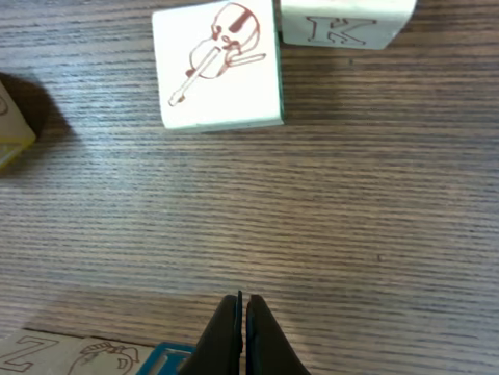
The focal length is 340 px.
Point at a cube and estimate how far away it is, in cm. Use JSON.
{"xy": [215, 36], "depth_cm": 8.1}
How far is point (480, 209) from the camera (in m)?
0.105
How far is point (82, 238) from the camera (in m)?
0.128
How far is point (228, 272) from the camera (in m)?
0.121
